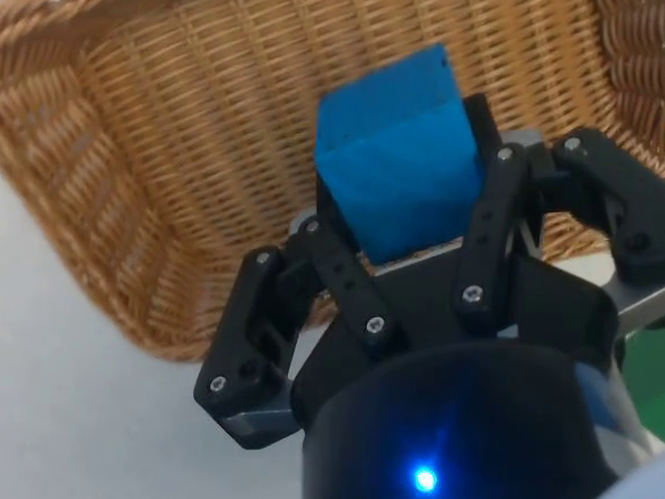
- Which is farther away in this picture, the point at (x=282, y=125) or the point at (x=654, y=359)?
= point at (x=654, y=359)
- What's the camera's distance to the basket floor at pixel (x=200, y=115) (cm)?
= 34.6
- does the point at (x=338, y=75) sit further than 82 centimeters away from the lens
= No.
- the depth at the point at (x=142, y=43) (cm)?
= 33.0
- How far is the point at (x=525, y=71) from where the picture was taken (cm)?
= 33.8
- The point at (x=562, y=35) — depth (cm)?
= 33.1
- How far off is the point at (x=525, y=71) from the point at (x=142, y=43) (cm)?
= 18.3
